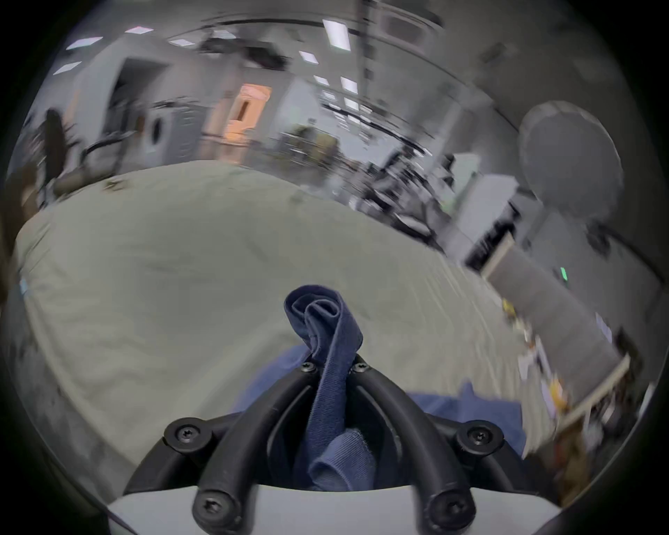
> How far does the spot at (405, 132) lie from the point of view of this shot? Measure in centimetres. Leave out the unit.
582.7
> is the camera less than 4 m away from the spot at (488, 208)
yes
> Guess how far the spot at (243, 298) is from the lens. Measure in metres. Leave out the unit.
0.291
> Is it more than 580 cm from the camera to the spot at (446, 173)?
no
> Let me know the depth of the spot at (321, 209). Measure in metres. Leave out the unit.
0.842
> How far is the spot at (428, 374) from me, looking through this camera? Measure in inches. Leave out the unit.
12.3
